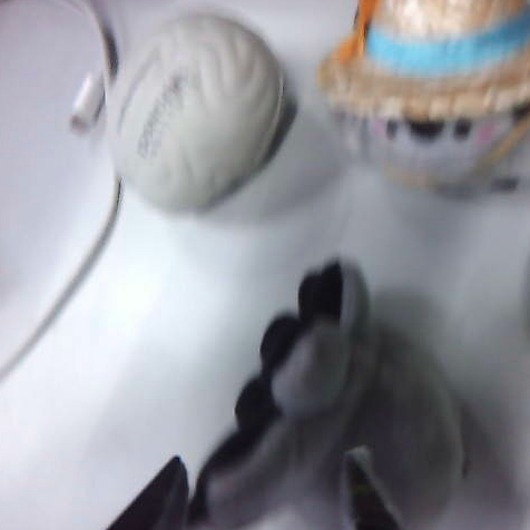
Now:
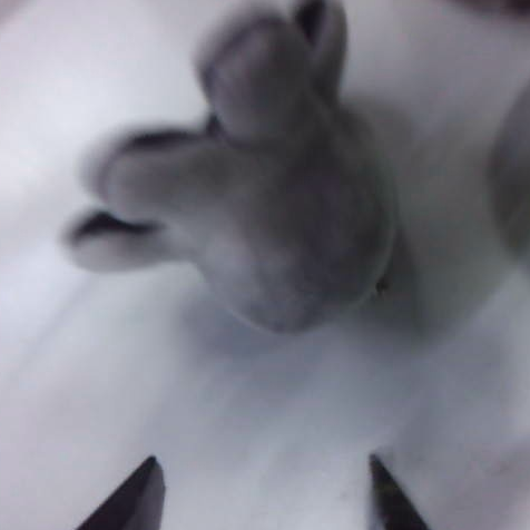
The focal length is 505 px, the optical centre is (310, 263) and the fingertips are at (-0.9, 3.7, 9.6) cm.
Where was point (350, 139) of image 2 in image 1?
[395, 368]
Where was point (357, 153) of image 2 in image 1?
[404, 378]
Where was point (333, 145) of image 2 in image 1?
[382, 382]
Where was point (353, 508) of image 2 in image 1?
out of view
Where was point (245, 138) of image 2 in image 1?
[309, 415]
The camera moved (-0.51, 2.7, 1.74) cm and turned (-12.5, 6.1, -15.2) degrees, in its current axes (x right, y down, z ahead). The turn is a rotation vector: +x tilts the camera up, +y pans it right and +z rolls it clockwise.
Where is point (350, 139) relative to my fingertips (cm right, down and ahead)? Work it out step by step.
Match in image 1: (395, 368)
Lens distortion: small
With the camera's turn undone = (395, 368) rotated by (12.5, -6.1, 15.2) degrees = (324, 268)
Parallax in y = 268 - 139 = 129 px
Pixels from centre = 268 - 263 = 5 px
Depth = (focal length · move down - pixels from centre · move ahead) / parallax = (505 · 2.7 - 5 · 1.74) / 129 = (1363.5 - 8.7) / 129 = 1354.8 / 129 = 10.5 cm
Right of the camera = (x - centre x) · depth / focal length = (350 - 310) · 10.5 / 505 = 0.8 cm
Down from the camera = (y - centre y) · depth / focal length = (139 - 263) · 10.5 / 505 = -2.6 cm
From the fingertips = (right, down, depth) - fingertips = (0.8, -2.6, 10.5) - (-0.9, 3.7, 9.6) = (1.7, -6.3, 0.9) cm
Would the fingertips close on that exact spot? no
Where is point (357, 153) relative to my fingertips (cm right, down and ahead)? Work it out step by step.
Match in image 1: (404, 378)
Lens distortion: small
With the camera's turn undone = (404, 378) rotated by (12.5, -6.1, 15.2) degrees = (330, 279)
Parallax in y = 279 - 153 = 126 px
Pixels from centre = 279 - 263 = 16 px
Depth = (focal length · move down - pixels from centre · move ahead) / parallax = (505 · 2.7 - 16 · 1.74) / 126 = (1363.5 - 27.84) / 126 = 1335.66 / 126 = 10.6 cm
Right of the camera = (x - centre x) · depth / focal length = (357 - 310) · 10.6 / 505 = 1.0 cm
Down from the camera = (y - centre y) · depth / focal length = (153 - 263) · 10.6 / 505 = -2.3 cm
From the fingertips = (right, down, depth) - fingertips = (1.0, -2.3, 10.6) - (-0.9, 3.7, 9.6) = (1.9, -6.0, 1.0) cm
Would the fingertips close on that exact spot? no
